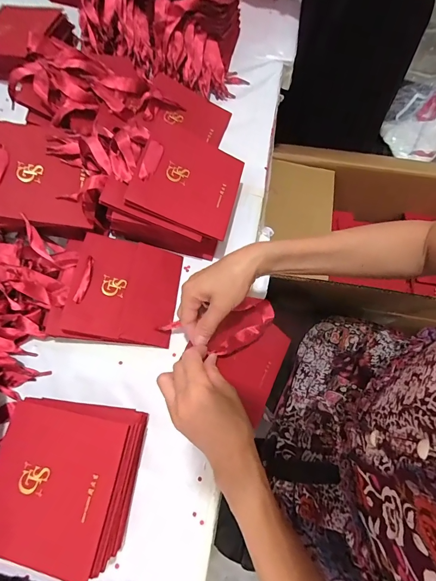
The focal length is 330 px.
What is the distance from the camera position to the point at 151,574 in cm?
36.7

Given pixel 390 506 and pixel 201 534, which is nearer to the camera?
pixel 390 506

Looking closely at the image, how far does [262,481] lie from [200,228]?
0.303 m

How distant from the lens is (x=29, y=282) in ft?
1.457

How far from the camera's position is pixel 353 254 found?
0.381 m

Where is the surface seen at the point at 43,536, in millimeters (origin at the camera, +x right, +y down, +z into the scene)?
(-168, 237, 319)

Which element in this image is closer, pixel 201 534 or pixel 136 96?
pixel 201 534

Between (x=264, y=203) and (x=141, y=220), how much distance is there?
0.712 feet

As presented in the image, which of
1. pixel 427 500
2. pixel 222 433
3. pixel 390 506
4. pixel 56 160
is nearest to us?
pixel 427 500

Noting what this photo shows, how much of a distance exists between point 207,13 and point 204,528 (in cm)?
76.2

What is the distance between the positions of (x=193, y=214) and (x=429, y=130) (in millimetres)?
928

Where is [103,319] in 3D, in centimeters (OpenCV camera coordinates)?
(-14.9, 3.8, 43.0)

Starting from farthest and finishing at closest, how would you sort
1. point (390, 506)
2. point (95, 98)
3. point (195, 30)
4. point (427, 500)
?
point (195, 30), point (95, 98), point (390, 506), point (427, 500)

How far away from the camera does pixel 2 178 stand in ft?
1.435

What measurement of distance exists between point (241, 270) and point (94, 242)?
0.222 m

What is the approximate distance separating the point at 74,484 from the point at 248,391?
224 millimetres

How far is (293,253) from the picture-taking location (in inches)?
14.67

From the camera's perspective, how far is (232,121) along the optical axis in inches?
23.26

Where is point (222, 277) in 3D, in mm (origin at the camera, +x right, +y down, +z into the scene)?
(5, -15, 366)

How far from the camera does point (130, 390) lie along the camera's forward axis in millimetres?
437

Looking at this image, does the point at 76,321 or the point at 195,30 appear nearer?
the point at 76,321

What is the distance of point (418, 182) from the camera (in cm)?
80.8

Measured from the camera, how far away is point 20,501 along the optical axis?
1.099 ft
